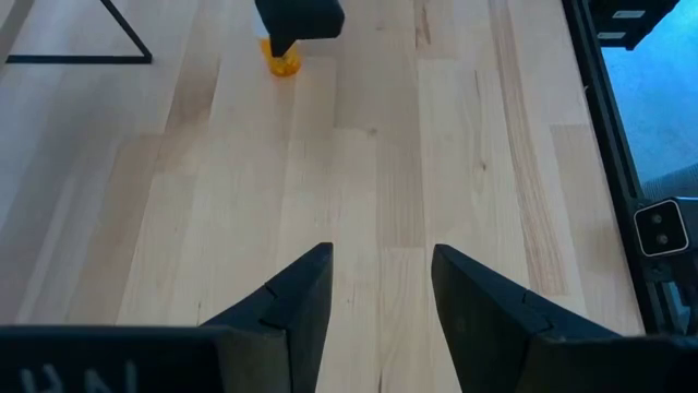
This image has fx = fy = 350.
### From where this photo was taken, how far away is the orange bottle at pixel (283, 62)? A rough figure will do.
39 centimeters, roughly.

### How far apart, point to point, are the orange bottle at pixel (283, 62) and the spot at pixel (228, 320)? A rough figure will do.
The distance is about 38 centimeters.

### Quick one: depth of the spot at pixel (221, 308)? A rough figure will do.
It's about 32 centimeters away.

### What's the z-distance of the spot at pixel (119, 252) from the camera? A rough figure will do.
The depth is 34 centimeters.

